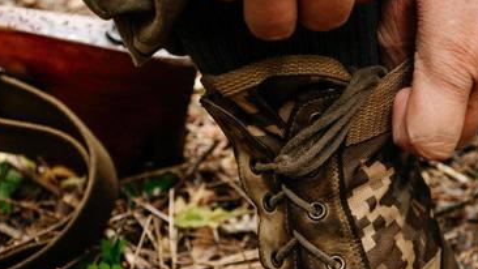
[INFO] distance from camera to the black sock: 44.3 cm
